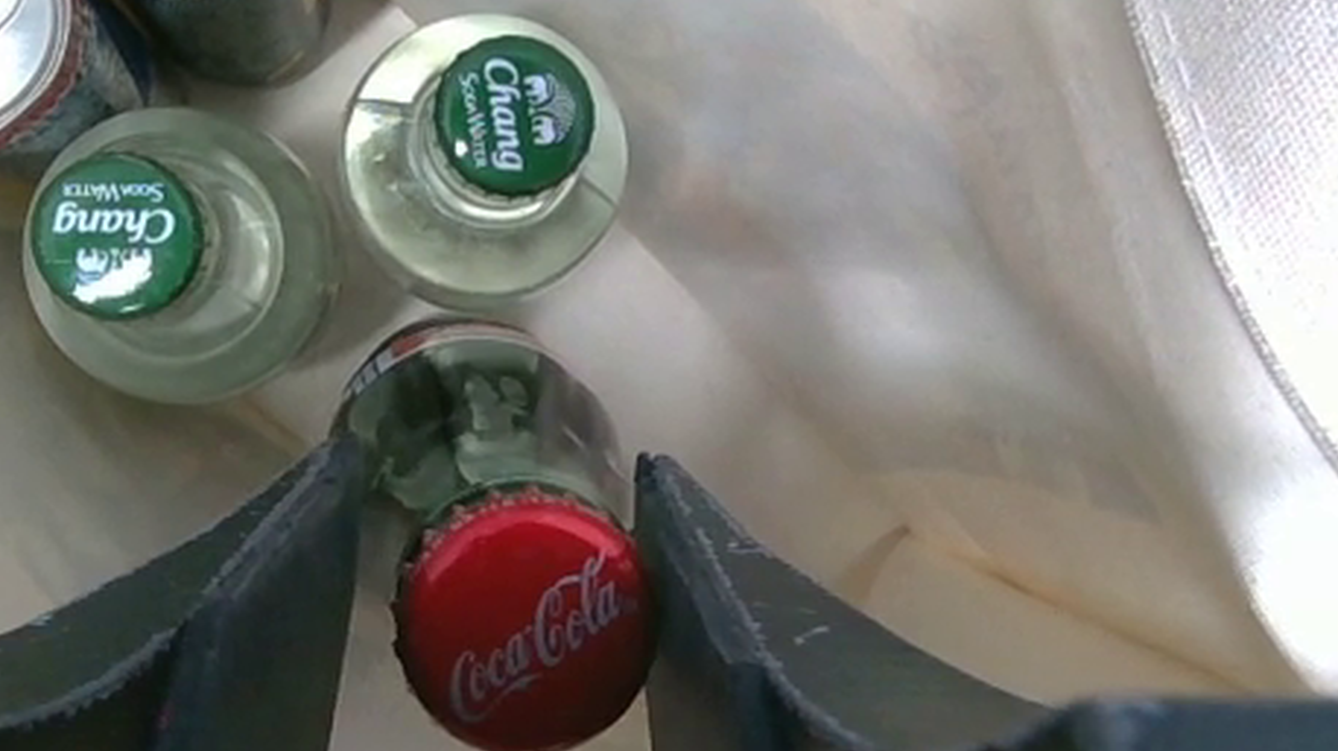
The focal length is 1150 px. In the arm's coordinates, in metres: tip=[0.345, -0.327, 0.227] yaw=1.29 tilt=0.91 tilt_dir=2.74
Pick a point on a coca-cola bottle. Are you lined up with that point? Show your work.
Coca-cola bottle: pixel (495, 463)
Going straight down, the gripper lands at: (494, 473)
Gap right in the picture ≈ -0.001 m
Gap up in the picture ≈ 0.003 m
Picture right, in the arm's axes = (cos(yaw), sin(yaw)) = (cos(1.29), sin(1.29)) = (0.277, 0.961)
Picture up, in the arm's axes = (-sin(yaw), cos(yaw)) = (-0.961, 0.277)
Move = gap right * picture right + gap up * picture up = -0.001 * (0.277, 0.961) + 0.003 * (-0.961, 0.277) = (-0.003, 0.000) m
New position = tip + move = (0.345, -0.327) + (-0.003, 0.000) = (0.342, -0.327) m
Length of the move = sqrt((-0.003)^2 + 0.000^2) = 0.003 m
Lined up (within 0.02 m)? 0.003 < 0.02, so yes
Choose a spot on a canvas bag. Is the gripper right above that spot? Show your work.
Canvas bag: pixel (1021, 284)
Going straight down, the gripper lands at: (494, 473)
Gap right in the picture ≈ 0.110 m
Gap up in the picture ≈ 0.032 m
Picture right, in the arm's axes = (cos(yaw), sin(yaw)) = (cos(1.29), sin(1.29)) = (0.277, 0.961)
Picture up, in the arm's axes = (-sin(yaw), cos(yaw)) = (-0.961, 0.277)
Move = gap right * picture right + gap up * picture up = 0.110 * (0.277, 0.961) + 0.032 * (-0.961, 0.277) = (0.000, 0.115) m
New position = tip + move = (0.345, -0.327) + (0.000, 0.115) = (0.345, -0.212) m
Length of the move = sqrt(0.000^2 + 0.115^2) = 0.115 m
Lined up (within 0.02 m)? 0.115 >= 0.02, so no
